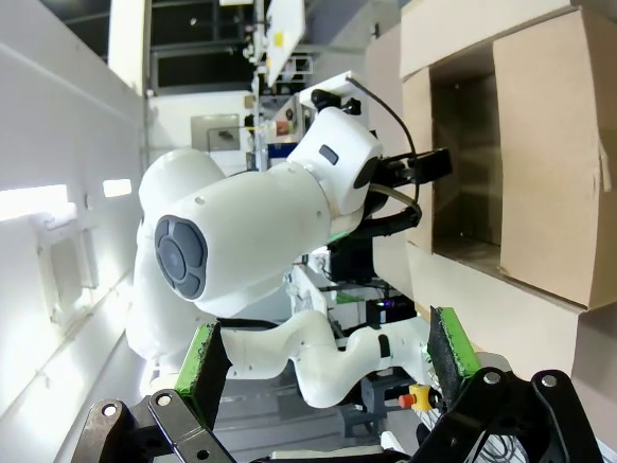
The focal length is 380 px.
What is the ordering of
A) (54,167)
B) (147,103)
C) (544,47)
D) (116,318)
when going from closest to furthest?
(544,47) → (54,167) → (116,318) → (147,103)

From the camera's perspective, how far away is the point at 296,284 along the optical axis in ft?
8.790

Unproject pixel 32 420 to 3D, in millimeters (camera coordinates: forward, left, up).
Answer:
(1755, 1720, -1166)

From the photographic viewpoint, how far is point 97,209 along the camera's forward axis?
3.485m

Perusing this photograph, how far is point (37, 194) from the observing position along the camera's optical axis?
2.257 metres

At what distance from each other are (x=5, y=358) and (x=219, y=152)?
16.155 feet

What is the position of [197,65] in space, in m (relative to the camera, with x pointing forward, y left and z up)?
(5.995, 1.883, 2.831)

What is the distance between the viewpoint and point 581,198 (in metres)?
0.259

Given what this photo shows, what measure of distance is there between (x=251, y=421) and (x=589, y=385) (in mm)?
4375

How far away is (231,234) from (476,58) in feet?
1.202

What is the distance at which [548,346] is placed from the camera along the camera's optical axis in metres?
0.302

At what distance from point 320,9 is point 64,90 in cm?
274.4

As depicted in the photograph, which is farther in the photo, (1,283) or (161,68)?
(161,68)

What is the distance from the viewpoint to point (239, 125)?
20.263 feet

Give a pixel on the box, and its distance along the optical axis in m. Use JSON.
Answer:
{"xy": [511, 153], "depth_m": 0.341}

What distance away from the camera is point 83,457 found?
0.072m

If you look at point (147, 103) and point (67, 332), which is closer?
point (67, 332)

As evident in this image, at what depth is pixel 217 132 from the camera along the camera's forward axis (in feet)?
20.010
